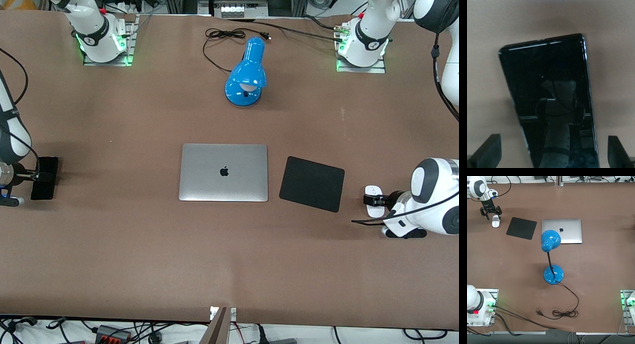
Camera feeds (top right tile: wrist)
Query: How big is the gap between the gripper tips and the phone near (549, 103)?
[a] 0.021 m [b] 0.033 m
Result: b
